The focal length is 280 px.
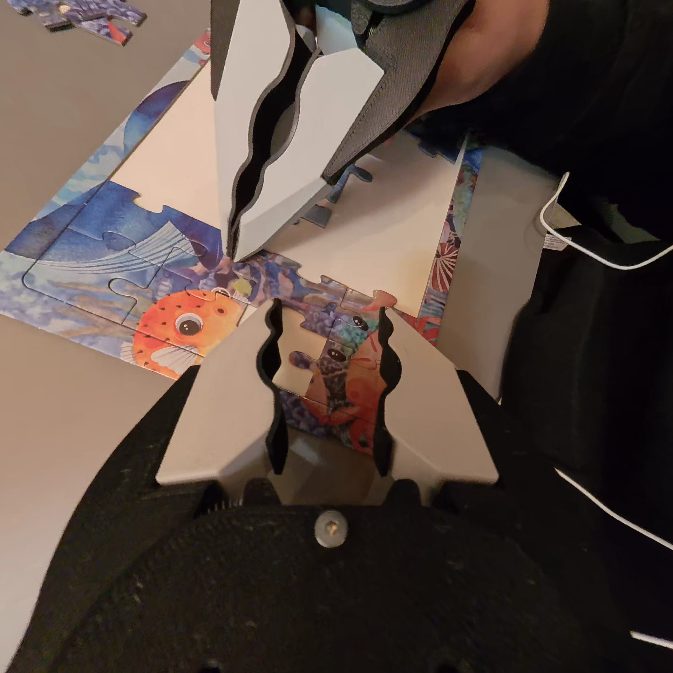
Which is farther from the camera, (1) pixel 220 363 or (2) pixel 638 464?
(2) pixel 638 464

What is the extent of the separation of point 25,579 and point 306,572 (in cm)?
13.7

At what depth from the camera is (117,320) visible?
0.135 meters

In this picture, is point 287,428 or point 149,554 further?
point 287,428

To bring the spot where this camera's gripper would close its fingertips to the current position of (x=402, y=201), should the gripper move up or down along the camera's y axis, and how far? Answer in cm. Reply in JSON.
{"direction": "up", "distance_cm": 7.9}

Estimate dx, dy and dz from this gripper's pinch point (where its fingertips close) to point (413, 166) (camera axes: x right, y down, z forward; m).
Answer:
(0.056, -0.110, 0.054)

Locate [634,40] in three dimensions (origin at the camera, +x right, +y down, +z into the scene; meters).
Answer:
(0.177, -0.176, 0.168)

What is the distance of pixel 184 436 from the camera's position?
0.071 meters

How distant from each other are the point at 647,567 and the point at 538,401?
7.9 centimetres

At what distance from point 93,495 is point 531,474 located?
0.308 ft

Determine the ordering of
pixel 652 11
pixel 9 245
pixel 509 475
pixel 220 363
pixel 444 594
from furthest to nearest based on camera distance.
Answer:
1. pixel 652 11
2. pixel 9 245
3. pixel 220 363
4. pixel 509 475
5. pixel 444 594

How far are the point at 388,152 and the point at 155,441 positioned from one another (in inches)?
8.85

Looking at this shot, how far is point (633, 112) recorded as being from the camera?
192mm

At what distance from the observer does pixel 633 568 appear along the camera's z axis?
5.09 inches

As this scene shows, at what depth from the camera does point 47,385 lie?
122 millimetres

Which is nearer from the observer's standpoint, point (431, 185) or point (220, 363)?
point (220, 363)

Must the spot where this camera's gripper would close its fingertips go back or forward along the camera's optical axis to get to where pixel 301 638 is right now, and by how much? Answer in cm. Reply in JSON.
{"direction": "back", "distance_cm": 11.4}

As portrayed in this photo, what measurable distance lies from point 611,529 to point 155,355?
0.768 ft

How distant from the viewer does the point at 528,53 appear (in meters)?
0.161

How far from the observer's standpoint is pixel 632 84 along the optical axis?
182 mm

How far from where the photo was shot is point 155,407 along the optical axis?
0.079 m

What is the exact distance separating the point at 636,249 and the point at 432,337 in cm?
17.2

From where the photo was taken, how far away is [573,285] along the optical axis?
0.189 metres

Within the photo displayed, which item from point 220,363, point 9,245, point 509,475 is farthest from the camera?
point 9,245

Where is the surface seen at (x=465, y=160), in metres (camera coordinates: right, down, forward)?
(0.101, -0.138, 0.221)

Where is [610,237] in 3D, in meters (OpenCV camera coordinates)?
(0.301, -0.109, 0.310)

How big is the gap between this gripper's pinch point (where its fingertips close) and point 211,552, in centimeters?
11.9
